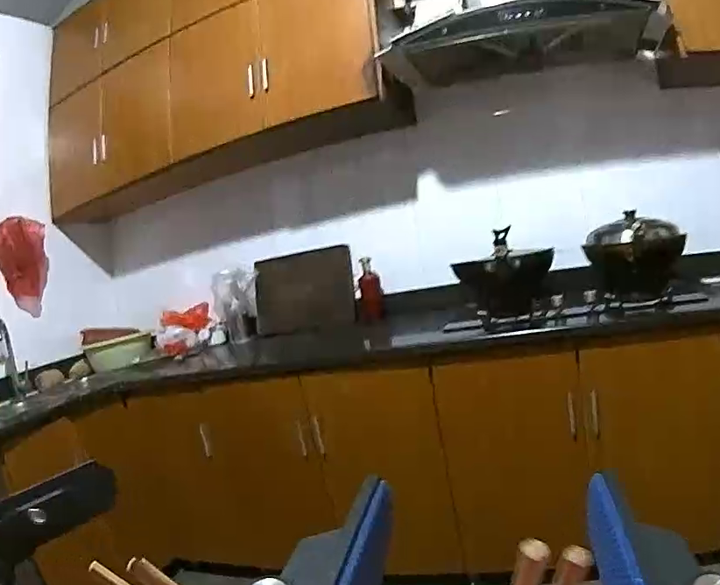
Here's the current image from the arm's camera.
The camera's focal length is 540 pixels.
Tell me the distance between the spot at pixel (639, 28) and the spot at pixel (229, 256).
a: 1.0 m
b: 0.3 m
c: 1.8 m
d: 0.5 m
c
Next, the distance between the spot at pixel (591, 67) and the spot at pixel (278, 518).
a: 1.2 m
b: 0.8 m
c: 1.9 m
c
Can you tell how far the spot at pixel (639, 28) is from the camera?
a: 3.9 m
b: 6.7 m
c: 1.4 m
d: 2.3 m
c
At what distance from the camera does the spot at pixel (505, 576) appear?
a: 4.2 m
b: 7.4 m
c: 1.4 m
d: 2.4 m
c
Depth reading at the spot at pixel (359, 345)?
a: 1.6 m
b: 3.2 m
a
